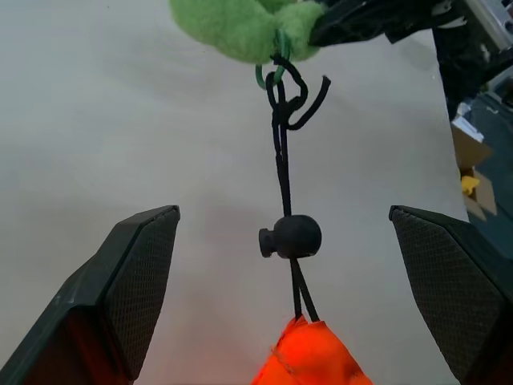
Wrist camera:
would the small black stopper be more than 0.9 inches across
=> No.
